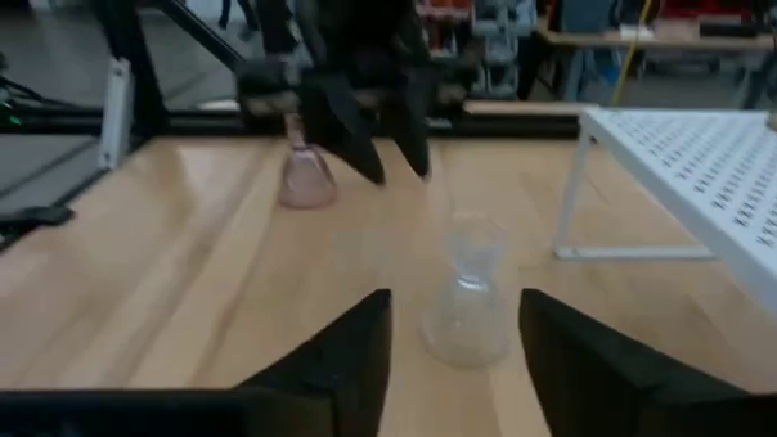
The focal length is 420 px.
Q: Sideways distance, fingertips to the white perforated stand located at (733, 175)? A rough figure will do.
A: Right: 7in.
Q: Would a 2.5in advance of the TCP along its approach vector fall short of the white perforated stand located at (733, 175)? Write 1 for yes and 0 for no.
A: 1
